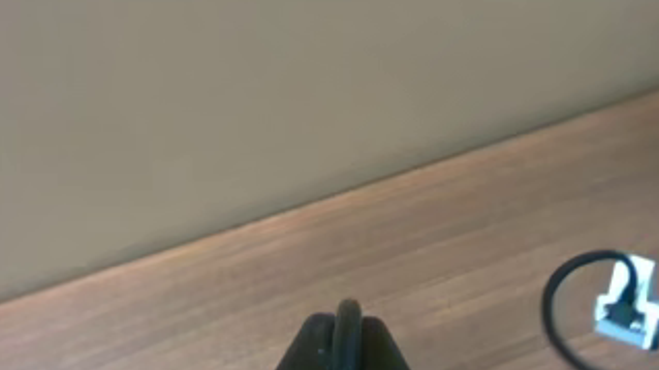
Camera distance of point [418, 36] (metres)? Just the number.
0.609
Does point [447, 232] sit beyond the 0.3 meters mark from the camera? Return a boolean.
true
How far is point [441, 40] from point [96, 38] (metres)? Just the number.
0.306
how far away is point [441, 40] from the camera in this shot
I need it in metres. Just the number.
0.621
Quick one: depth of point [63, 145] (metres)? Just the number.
0.594
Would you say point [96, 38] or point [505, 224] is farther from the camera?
point [505, 224]
